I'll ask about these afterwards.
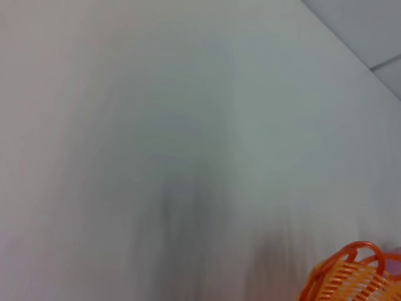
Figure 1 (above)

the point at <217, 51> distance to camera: 317 millimetres.
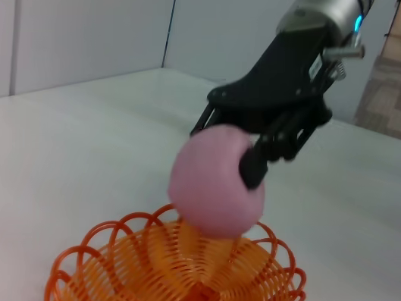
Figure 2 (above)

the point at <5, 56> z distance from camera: 581 millimetres.
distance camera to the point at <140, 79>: 855 millimetres.
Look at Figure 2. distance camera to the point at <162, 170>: 511 millimetres.
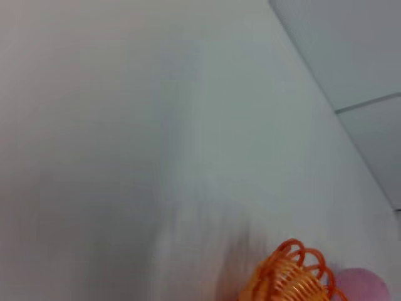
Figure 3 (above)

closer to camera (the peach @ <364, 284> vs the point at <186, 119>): The point at <186, 119>.
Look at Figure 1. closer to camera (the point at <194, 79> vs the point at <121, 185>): The point at <121, 185>.
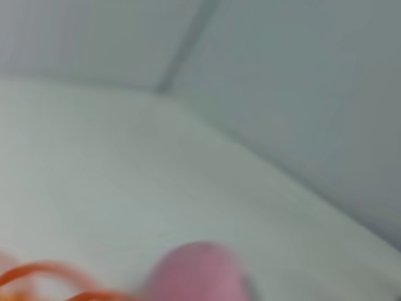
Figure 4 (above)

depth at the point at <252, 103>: 947 millimetres.
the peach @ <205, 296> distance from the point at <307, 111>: 566 millimetres.
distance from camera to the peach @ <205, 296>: 383 millimetres.
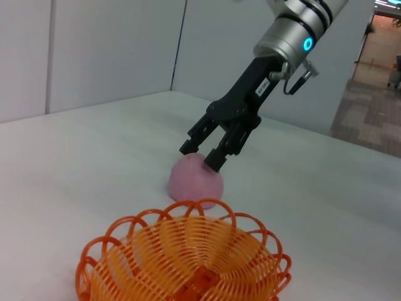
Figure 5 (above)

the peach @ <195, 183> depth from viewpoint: 417 millimetres.
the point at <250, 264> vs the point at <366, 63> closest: The point at <250, 264>.
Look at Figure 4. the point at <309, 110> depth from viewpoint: 922 millimetres.
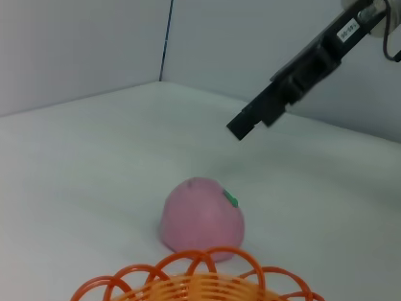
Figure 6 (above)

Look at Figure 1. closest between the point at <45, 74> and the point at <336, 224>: The point at <45, 74>.
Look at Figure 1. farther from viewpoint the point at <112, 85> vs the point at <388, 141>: The point at <388, 141>.
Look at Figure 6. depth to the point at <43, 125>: 672 millimetres.
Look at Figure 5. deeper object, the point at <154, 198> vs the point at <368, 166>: The point at <368, 166>.
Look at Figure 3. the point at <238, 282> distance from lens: 278 millimetres.
